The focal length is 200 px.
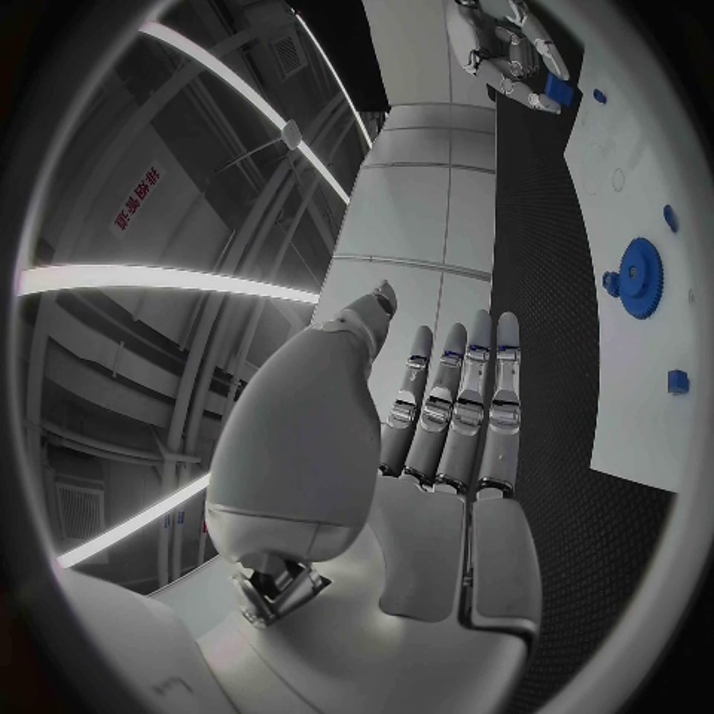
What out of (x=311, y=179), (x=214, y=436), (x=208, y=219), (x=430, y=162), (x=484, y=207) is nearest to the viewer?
(x=484, y=207)

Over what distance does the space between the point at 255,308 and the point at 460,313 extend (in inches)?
83.36

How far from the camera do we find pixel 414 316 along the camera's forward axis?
45.73 inches

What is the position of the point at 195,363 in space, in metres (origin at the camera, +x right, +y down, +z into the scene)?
(-1.547, 0.026, 1.504)

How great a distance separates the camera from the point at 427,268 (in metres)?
1.193

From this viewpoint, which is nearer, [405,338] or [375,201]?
[405,338]

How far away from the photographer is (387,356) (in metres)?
1.165

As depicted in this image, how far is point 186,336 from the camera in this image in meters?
1.559

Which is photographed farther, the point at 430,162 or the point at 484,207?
the point at 430,162

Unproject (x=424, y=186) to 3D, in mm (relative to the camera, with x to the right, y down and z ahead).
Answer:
(501, -1095, 1314)

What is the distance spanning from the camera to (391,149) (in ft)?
4.993

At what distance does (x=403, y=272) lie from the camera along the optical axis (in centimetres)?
124.4

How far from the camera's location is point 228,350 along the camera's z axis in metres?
2.169

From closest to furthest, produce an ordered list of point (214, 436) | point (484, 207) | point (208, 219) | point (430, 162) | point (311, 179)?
point (484, 207) < point (430, 162) < point (208, 219) < point (214, 436) < point (311, 179)

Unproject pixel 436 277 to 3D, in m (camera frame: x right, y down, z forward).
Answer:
(0.471, -0.414, 1.160)

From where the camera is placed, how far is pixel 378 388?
1.143 metres

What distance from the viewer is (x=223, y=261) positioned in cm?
180.3

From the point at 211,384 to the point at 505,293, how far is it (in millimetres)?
2672

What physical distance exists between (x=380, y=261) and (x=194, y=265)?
1879 mm

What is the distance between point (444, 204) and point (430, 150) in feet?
1.987

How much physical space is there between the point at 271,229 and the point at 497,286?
2.713 metres

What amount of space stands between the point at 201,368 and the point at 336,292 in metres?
1.574

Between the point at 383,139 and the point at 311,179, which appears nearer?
the point at 383,139
